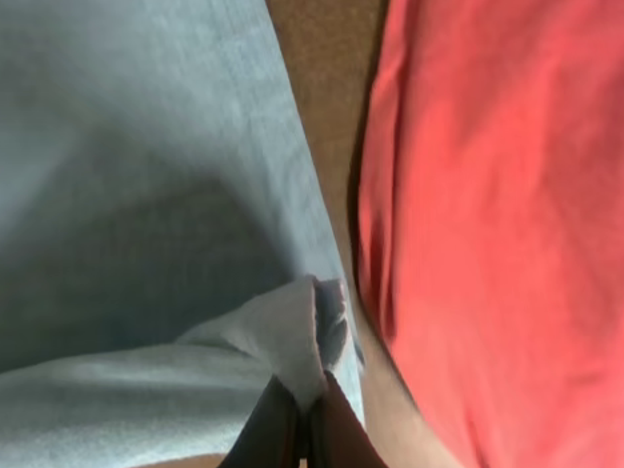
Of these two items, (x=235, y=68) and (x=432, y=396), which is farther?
(x=432, y=396)

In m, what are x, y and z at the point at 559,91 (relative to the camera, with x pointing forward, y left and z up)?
(0.171, -0.097, 0.056)

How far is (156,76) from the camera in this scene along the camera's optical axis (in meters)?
0.167

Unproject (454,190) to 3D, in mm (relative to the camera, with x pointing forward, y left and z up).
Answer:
(176, -57, 18)

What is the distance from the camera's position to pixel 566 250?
18.0 centimetres

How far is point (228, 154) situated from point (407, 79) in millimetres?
77

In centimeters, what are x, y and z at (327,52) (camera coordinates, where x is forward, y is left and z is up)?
(17.3, -0.6, 7.3)

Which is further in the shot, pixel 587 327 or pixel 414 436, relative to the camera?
pixel 414 436

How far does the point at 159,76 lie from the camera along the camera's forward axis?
0.549 ft

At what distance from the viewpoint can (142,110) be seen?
17.0 cm

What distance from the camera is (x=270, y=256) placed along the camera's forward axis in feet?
0.605

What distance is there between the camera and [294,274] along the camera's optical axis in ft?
0.609

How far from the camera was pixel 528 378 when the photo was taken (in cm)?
19.0

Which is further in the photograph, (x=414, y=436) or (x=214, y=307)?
(x=414, y=436)

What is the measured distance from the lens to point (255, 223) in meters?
0.182

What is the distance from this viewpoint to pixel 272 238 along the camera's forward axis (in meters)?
0.183

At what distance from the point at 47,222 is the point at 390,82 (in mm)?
152

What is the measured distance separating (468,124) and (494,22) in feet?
0.126

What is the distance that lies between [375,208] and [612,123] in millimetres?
100

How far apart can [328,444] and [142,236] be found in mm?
144

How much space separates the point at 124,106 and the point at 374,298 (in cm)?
12.9
